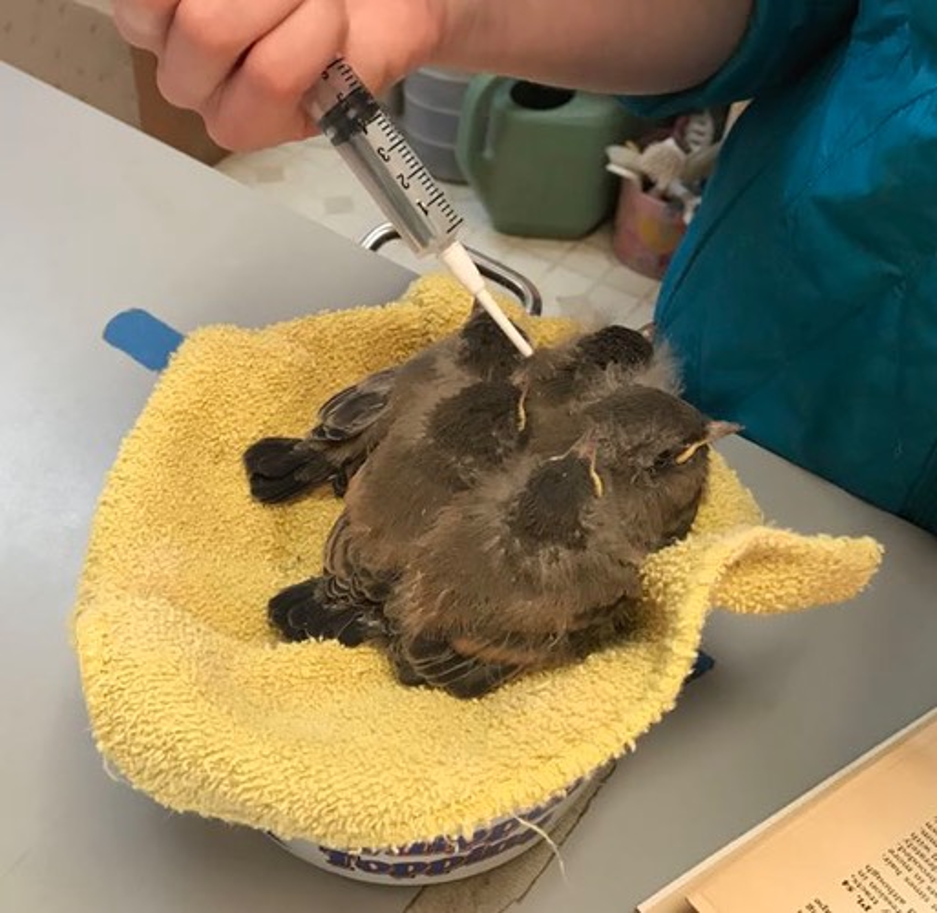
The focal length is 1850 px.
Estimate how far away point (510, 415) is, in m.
0.570
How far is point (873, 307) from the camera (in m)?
0.609
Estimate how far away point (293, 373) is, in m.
0.614
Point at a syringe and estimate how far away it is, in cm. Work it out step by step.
Pixel: (397, 179)
Endpoints: (320, 77), (528, 355)
Size in the image = sqrt((528 - 320)**2 + (355 - 77)**2) = 347 px
Actual size ~ 10.5 cm
Distance = focal length * actual size / size in the image = 1850 * 10.5 / 347 = 56.0 cm
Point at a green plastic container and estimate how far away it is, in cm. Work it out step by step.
Pixel: (539, 156)
Endpoints: (464, 101), (612, 207)
Size in the image = sqrt((612 - 464)**2 + (207 - 101)**2) = 182 px
Actual size ~ 12.6 cm
Distance = focal length * actual size / size in the image = 1850 * 12.6 / 182 = 128.1 cm
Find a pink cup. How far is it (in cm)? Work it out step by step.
Pixel: (645, 230)
Endpoints: (632, 181), (658, 278)
Size in the image = sqrt((658 - 632)**2 + (278 - 181)**2) = 100 px
Actual size ~ 6.9 cm
Distance = focal length * actual size / size in the image = 1850 * 6.9 / 100 = 127.7 cm
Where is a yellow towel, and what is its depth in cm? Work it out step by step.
Pixel: (336, 698)
Endpoints: (84, 583), (852, 594)
Size in the image = sqrt((852 - 84)**2 + (594 - 583)**2) = 768 px
Actual size ~ 21.4 cm
Distance = focal length * actual size / size in the image = 1850 * 21.4 / 768 = 51.5 cm
